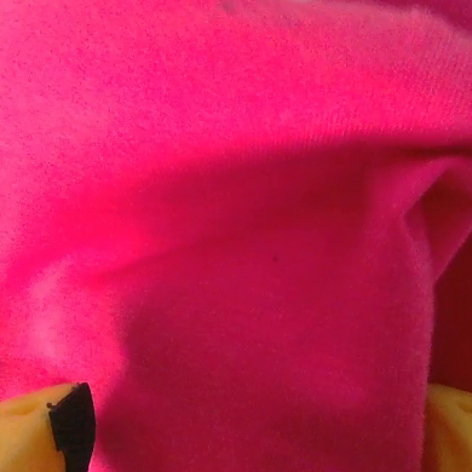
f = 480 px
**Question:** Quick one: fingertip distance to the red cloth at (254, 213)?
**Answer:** 39 millimeters

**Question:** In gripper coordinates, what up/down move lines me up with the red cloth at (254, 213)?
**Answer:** 38 millimeters up

